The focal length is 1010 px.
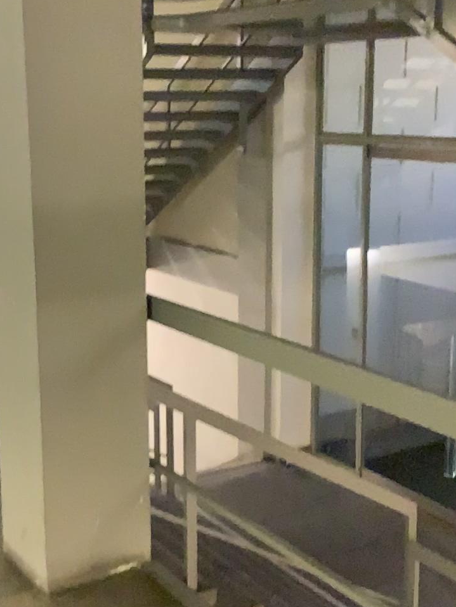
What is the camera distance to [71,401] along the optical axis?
308cm

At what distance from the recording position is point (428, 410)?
2.16 m

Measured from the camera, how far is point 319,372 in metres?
2.47

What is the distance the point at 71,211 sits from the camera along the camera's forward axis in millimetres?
2971

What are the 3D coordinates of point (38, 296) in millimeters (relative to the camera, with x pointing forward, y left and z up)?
(3023, 570, 20)

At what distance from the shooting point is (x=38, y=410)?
121 inches

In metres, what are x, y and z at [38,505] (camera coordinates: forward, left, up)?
(3.11, 0.59, -0.63)

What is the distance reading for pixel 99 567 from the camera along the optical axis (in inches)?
127

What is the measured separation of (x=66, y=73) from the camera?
290 cm

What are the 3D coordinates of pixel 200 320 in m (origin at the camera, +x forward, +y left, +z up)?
(2.98, 0.08, -0.05)

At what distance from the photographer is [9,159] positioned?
301cm

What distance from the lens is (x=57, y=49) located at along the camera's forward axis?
2889 mm
